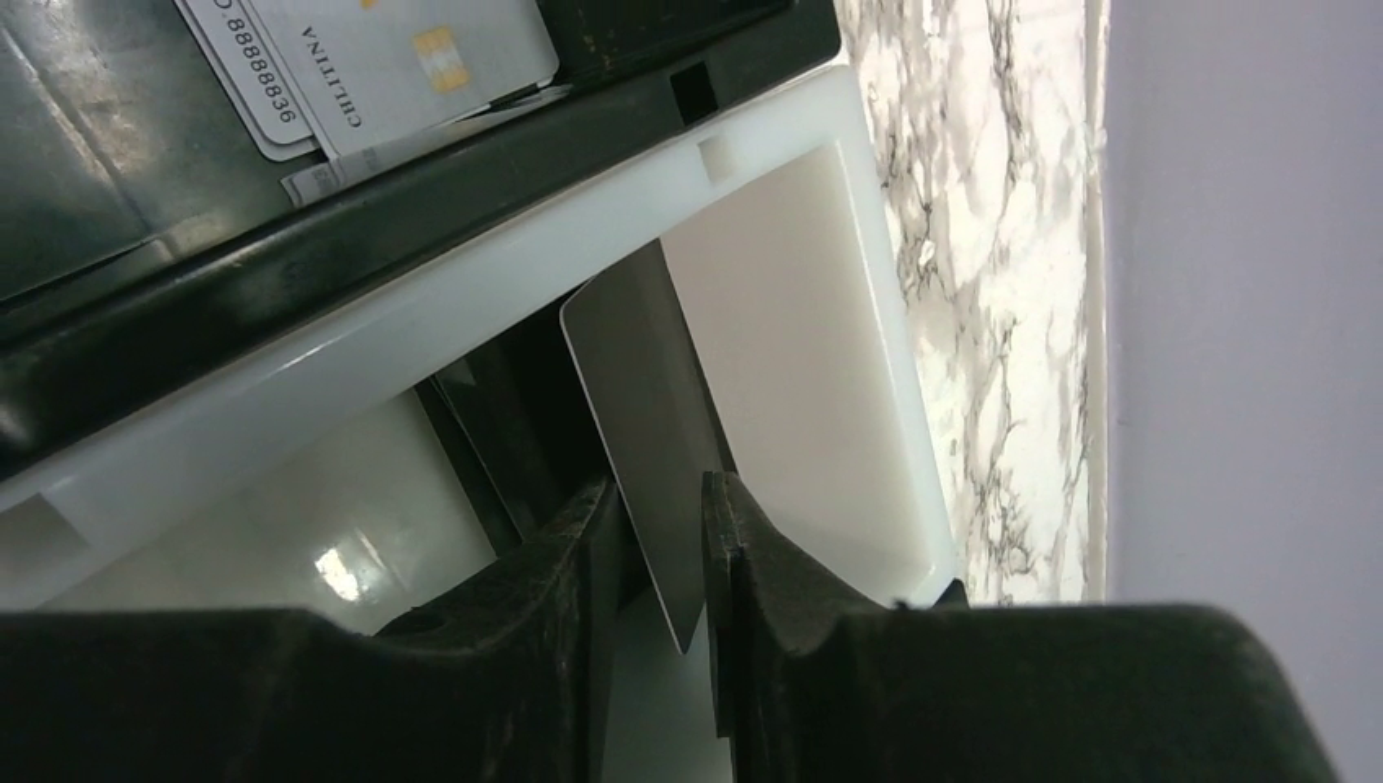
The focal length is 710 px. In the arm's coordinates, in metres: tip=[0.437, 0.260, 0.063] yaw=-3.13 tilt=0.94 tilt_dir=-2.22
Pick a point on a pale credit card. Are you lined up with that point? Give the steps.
Pale credit card: at (645, 392)
Spot straight below the gripper: (594, 457)
Error right in the image ≈ 0.012 m
Error up in the image ≈ 0.015 m
Image right, in the arm's axes = (cos(yaw), sin(yaw)) = (cos(-3.13), sin(-3.13)) = (-1.000, -0.012)
Image up, in the arm's axes = (-sin(yaw), cos(yaw)) = (0.012, -1.000)
Move = error right × image right + error up × image up = 0.012 × (-1.000, -0.012) + 0.015 × (0.012, -1.000) = (-0.012, -0.015) m
New position = tip + move = (0.437, 0.260) + (-0.012, -0.015) = (0.425, 0.245) m
Length of the move = √((-0.012)² + (-0.015)²) = 0.019 m
Lined up (within 0.02 m)? 0.019 < 0.02, so yes
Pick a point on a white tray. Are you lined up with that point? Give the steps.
White tray: at (782, 245)
Spot straight below the gripper: (594, 457)
Error right in the image ≈ 0.020 m
Error up in the image ≈ 0.049 m
Image right, in the arm's axes = (cos(yaw), sin(yaw)) = (cos(-3.13), sin(-3.13)) = (-1.000, -0.012)
Image up, in the arm's axes = (-sin(yaw), cos(yaw)) = (0.012, -1.000)
Move = error right × image right + error up × image up = 0.020 × (-1.000, -0.012) + 0.049 × (0.012, -1.000) = (-0.019, -0.049) m
New position = tip + move = (0.437, 0.260) + (-0.019, -0.049) = (0.418, 0.211) m
Length of the move = √((-0.019)² + (-0.049)²) = 0.053 m
Lined up (within 0.02 m)? 0.053 ≥ 0.02, so no
